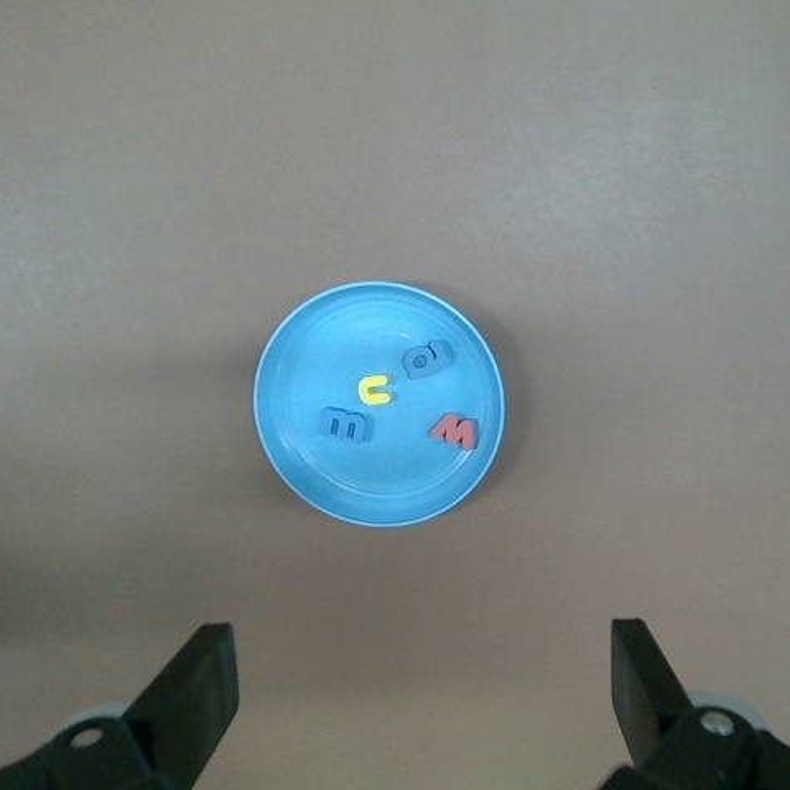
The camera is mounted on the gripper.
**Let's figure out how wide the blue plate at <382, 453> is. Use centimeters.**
Maybe 19.7cm.

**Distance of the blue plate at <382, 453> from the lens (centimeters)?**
It's about 52.6cm away.

